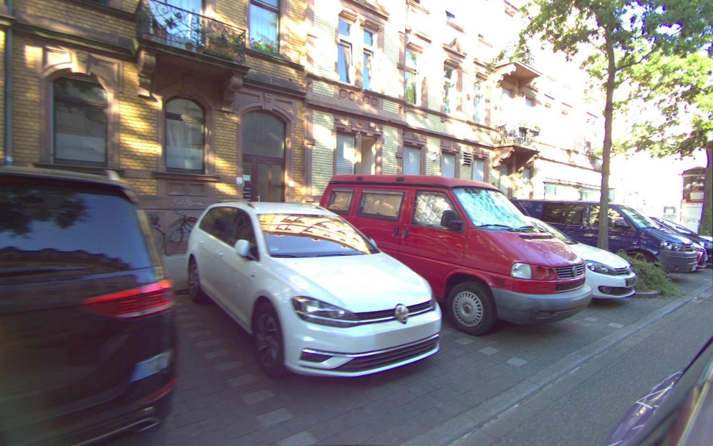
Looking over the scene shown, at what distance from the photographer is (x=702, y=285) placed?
8678 millimetres

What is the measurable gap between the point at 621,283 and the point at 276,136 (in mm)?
9786

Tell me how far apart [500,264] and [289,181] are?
7.92m

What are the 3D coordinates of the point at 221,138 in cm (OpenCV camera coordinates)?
(-349, -206, 985)

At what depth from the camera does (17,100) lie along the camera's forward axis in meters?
7.36

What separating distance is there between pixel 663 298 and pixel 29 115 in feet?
42.3

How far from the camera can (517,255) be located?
4.19 meters

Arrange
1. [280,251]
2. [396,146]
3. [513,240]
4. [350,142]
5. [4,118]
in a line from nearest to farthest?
[280,251], [513,240], [4,118], [350,142], [396,146]

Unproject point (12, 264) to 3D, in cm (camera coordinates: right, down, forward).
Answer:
(-139, 18, 151)

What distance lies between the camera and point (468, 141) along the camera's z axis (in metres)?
16.7

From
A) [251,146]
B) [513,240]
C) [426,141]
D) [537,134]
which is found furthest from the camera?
[537,134]

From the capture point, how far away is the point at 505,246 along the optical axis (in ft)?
14.1

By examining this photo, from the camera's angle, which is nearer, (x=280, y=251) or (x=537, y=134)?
(x=280, y=251)

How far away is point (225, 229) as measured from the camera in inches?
181

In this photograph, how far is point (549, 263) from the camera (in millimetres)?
4155

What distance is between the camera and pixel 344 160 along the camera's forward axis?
12.5 meters

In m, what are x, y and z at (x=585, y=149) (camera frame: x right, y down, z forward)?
(15.53, -4.45, 24.48)

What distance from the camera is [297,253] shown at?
146 inches

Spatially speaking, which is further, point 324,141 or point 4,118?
point 324,141

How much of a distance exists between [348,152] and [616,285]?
858 centimetres

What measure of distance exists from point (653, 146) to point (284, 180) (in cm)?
1971

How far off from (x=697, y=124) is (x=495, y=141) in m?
7.80

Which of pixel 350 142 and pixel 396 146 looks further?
pixel 396 146
